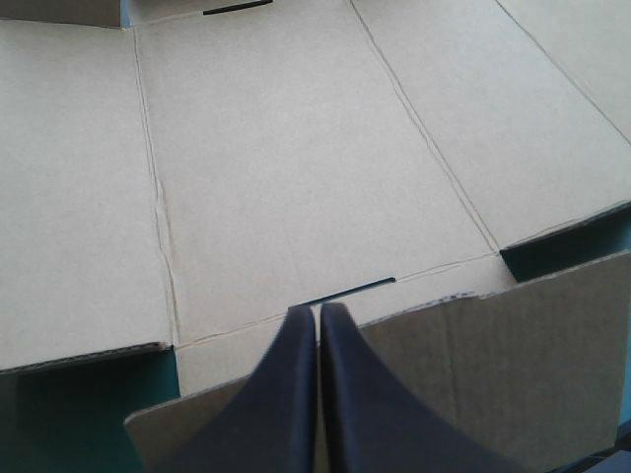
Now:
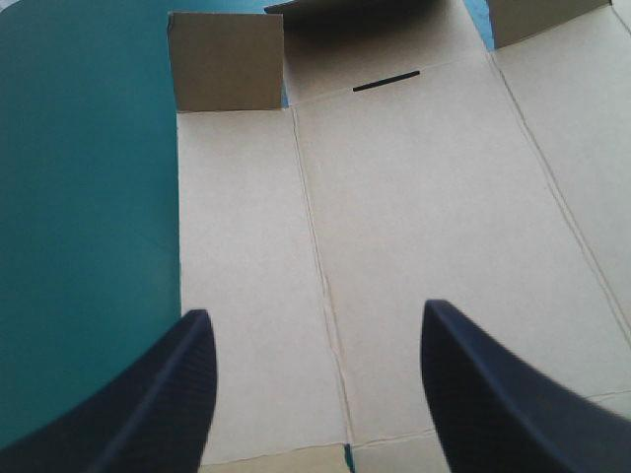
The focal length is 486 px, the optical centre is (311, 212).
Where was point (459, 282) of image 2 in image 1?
[308, 176]
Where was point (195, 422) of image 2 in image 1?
on the gripper
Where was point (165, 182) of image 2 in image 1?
out of view
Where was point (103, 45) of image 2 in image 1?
out of view
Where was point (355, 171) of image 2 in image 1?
[201, 83]
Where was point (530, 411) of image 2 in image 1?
on the gripper
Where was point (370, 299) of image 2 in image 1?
[210, 197]
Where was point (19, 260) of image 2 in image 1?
out of view
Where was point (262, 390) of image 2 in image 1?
[66, 299]
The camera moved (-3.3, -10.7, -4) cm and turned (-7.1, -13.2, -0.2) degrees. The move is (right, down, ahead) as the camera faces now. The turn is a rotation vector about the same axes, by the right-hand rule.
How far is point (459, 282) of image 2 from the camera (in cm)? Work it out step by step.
Same point in image 1: (308, 176)
Lens distortion: small
Without the rotation = (308, 176) rotated by (7.1, 13.2, 0.2) degrees = (423, 113)
Parallax in y = 113 - 282 = -169 px
Pixels from centre = 113 - 212 = -99 px
Depth = (focal length * move down - pixels from centre * move ahead) / parallax = (486 * (-10.7) - (-99) * (-4)) / (-169) = (-5200.2 - 396) / (-169) = -5596.2 / (-169) = 33.1 cm
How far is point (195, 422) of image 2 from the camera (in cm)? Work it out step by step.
Same point in image 1: it moves with the camera, so can't triangulate
Depth by eye ~ 10.1 cm
